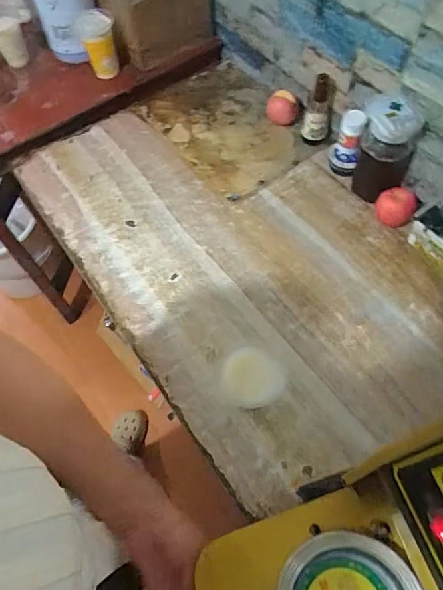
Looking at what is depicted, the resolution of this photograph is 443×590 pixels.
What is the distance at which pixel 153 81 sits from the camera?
1.01 meters

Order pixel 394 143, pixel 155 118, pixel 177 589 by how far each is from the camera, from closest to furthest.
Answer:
pixel 177 589
pixel 394 143
pixel 155 118

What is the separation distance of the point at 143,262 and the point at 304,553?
532 millimetres

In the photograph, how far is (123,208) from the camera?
837 mm

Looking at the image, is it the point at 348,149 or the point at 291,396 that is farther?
the point at 348,149

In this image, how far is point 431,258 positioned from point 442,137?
0.19 metres

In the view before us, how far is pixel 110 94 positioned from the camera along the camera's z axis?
40.12 inches

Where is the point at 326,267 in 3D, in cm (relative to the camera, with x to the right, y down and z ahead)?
(18.3, -4.8, 74.4)

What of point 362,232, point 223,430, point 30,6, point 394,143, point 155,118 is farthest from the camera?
point 30,6

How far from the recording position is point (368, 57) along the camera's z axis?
71.1cm

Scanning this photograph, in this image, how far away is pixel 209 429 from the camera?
62.5cm

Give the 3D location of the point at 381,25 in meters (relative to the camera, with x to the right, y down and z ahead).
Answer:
(0.244, -0.410, 0.657)

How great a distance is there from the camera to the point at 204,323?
702 millimetres

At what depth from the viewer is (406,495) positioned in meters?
0.30

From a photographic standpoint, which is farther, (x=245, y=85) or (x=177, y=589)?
(x=245, y=85)

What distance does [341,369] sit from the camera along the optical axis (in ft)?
2.15

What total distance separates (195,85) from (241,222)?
1.379ft

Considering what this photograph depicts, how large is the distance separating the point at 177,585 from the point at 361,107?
0.77 m

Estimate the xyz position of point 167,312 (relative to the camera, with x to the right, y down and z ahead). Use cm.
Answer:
(-9.1, 3.0, 72.1)

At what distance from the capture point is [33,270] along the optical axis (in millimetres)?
1289

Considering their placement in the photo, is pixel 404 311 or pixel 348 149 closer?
pixel 404 311

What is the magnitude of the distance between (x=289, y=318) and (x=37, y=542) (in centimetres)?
52.4

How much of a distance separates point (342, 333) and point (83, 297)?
105.5 centimetres
